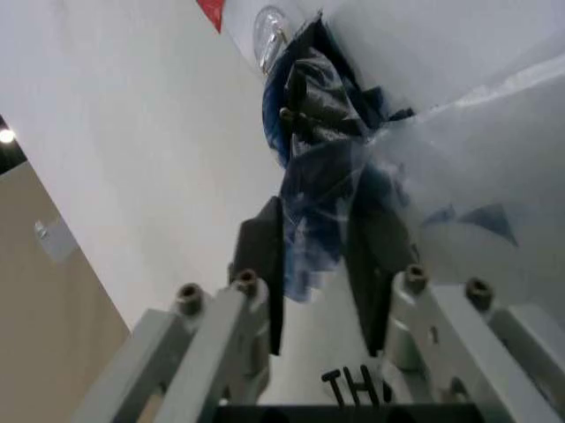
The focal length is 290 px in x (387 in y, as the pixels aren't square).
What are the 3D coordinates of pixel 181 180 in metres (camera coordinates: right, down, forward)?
(-0.095, -0.024, 0.278)

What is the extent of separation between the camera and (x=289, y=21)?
0.144 meters

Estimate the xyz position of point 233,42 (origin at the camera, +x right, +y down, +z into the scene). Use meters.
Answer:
(-0.028, -0.078, 0.174)

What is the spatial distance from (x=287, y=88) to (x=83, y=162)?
1.505ft

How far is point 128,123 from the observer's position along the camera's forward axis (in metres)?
0.308

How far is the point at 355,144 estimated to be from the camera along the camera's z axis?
0.111 meters

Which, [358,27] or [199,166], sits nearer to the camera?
[358,27]

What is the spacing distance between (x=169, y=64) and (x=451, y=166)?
206 mm

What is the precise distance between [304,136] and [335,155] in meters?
0.025

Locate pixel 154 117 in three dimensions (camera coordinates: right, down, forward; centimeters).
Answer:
(-11.8, -6.7, 26.8)

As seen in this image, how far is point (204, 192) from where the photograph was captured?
0.849ft

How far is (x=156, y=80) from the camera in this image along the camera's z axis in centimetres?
24.4

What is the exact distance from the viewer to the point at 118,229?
1.552 feet

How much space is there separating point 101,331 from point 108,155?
1.694 meters

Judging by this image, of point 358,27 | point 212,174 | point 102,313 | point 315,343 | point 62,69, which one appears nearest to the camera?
point 358,27

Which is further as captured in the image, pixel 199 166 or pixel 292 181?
pixel 199 166

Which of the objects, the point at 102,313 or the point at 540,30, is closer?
the point at 540,30

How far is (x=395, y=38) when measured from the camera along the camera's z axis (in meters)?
0.118

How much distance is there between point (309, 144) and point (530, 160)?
3.03 inches

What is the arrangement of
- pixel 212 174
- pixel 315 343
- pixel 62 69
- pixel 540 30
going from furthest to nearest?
pixel 62 69 > pixel 212 174 > pixel 315 343 > pixel 540 30

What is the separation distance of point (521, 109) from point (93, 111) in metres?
0.418

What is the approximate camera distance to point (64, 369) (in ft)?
5.143

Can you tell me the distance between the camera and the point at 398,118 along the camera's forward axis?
0.123 meters
